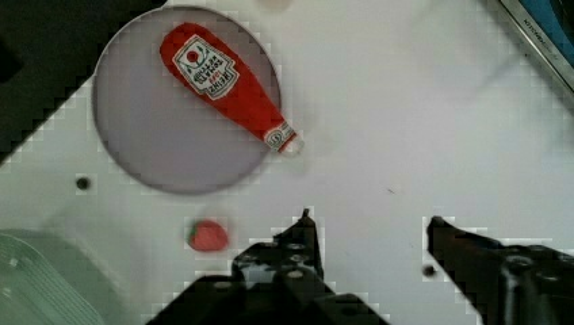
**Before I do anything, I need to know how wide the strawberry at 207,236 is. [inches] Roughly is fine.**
2 inches, roughly.

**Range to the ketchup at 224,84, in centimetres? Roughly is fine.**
The camera is 50 centimetres from the ketchup at 224,84.

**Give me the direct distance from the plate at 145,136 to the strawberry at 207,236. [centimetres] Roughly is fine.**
~15 centimetres

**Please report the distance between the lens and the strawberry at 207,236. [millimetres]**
539 millimetres.

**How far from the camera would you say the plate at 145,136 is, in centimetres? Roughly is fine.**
Maybe 54 centimetres.

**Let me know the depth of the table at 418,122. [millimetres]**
Somewhere near 566 millimetres.

